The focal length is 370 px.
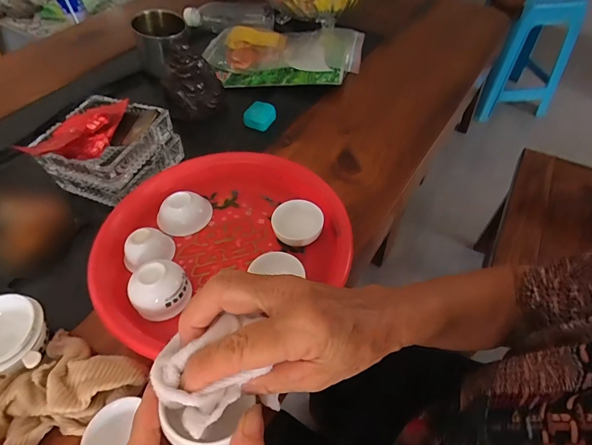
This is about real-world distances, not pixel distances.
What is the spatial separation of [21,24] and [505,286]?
1.541 metres

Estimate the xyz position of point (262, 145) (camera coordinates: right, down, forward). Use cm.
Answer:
(-4.8, -11.0, 52.5)

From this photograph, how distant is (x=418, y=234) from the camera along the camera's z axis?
124.0 centimetres

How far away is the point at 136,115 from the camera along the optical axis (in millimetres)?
478

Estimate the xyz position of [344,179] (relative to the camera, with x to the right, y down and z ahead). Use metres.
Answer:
(0.061, -0.054, 0.467)

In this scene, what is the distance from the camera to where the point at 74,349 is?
310 millimetres

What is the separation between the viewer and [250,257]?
1.269ft

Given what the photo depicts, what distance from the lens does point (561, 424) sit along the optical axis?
0.710 ft

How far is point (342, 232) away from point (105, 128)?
314 millimetres

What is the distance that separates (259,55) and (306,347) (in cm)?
58.8

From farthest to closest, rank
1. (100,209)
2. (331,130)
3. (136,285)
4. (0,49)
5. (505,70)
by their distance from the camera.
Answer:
1. (505,70)
2. (0,49)
3. (331,130)
4. (100,209)
5. (136,285)

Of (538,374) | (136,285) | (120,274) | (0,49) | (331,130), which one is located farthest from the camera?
(0,49)

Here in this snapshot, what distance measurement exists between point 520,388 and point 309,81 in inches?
19.15

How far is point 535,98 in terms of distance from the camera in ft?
5.527

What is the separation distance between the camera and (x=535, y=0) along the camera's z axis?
1.272 meters

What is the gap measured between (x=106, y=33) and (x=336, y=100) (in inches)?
20.27

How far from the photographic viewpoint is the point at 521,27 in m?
1.381

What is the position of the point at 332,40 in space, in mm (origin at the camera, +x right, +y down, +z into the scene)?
(66, -328, 667)

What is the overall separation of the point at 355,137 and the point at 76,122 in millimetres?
352

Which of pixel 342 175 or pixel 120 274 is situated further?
pixel 342 175

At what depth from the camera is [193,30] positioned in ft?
2.438

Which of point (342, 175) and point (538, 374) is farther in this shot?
point (342, 175)

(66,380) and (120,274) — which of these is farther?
(120,274)
